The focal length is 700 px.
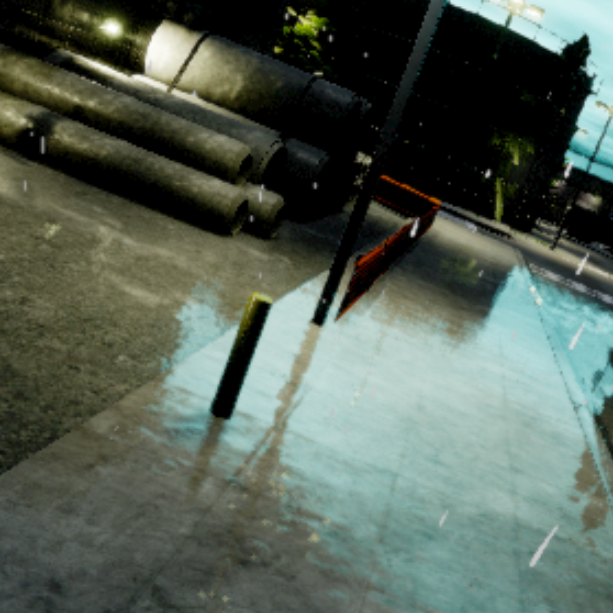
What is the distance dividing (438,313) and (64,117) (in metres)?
8.31

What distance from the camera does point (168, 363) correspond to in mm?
7979

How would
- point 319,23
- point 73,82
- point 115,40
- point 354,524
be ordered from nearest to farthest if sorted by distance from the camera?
point 354,524 < point 73,82 < point 115,40 < point 319,23

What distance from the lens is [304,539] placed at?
5.34m

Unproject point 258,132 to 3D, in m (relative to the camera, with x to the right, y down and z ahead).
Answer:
(-0.98, -4.06, 17.14)

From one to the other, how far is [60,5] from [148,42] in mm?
4383

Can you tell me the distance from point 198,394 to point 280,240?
9352 mm

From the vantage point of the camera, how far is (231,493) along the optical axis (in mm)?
5659

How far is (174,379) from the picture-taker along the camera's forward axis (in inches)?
288

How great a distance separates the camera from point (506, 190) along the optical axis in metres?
48.5

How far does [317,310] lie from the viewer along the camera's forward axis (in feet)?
34.4

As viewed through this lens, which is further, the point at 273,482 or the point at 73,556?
the point at 273,482

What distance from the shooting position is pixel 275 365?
8485 millimetres

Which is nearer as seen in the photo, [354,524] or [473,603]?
[473,603]

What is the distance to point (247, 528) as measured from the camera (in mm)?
5278

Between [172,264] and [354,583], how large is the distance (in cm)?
742

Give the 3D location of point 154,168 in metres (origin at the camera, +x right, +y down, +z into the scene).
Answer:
(-2.77, -2.67, 14.62)

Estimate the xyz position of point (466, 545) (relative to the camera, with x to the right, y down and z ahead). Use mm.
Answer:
(1392, 2068, 5886)

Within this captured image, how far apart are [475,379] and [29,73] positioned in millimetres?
10890

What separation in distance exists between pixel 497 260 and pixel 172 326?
65.2 ft

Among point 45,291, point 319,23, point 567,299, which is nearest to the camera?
point 45,291

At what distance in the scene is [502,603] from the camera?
206 inches
